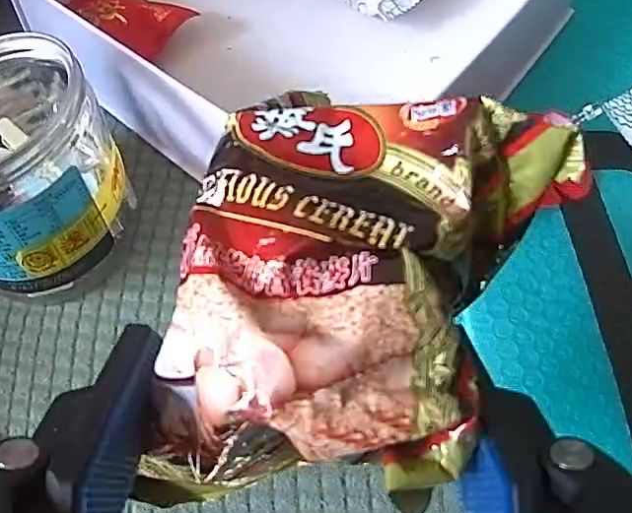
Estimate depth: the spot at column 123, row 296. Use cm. approximately 23.4 cm
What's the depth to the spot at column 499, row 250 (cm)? approximately 10.4 cm
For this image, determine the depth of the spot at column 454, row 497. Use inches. approximately 7.8 in
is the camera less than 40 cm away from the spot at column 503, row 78 yes
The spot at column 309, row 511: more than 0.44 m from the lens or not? no
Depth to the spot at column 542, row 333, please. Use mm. approximately 225 mm
